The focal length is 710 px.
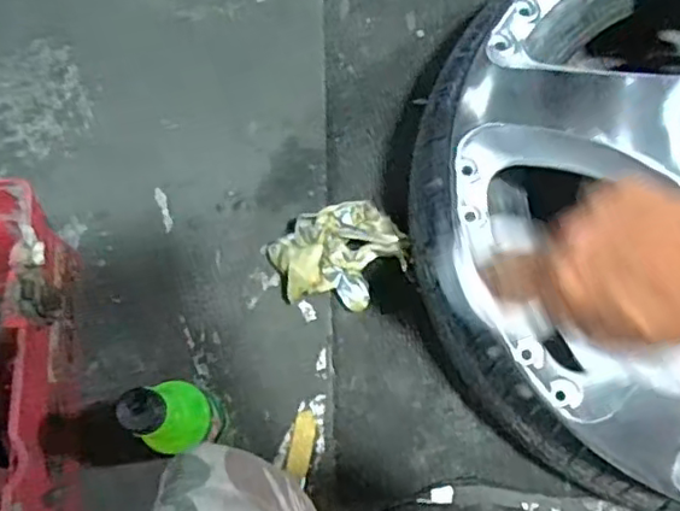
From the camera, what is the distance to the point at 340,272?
66.0cm

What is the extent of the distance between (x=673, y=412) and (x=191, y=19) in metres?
0.606

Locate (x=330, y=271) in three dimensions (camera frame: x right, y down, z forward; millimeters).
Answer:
(-8, 15, 662)

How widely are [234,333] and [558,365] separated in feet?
1.089

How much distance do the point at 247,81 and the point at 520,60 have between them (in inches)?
13.28

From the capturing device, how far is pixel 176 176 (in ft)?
2.368

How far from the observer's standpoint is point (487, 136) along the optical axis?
48.4 cm

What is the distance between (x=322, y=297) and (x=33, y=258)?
26.6 centimetres

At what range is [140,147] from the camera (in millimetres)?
728

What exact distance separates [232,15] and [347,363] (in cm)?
39.5

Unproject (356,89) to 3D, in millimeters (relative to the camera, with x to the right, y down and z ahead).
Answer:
(17, -174, 745)

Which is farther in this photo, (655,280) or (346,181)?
(346,181)

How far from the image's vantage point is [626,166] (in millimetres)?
453

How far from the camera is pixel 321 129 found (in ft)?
2.414

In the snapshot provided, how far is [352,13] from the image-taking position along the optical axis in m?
0.767

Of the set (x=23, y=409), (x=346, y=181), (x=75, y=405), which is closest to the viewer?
(x=23, y=409)

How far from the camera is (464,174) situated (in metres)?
0.490

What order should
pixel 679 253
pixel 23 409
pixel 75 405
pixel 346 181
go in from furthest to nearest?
pixel 346 181 → pixel 75 405 → pixel 23 409 → pixel 679 253

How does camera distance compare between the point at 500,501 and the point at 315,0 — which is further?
the point at 315,0

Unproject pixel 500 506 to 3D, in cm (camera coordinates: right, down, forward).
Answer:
(14.4, 22.5, 63.7)

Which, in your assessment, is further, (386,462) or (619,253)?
(386,462)

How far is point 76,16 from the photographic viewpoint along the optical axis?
76.6 centimetres

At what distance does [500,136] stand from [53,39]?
52.2 cm
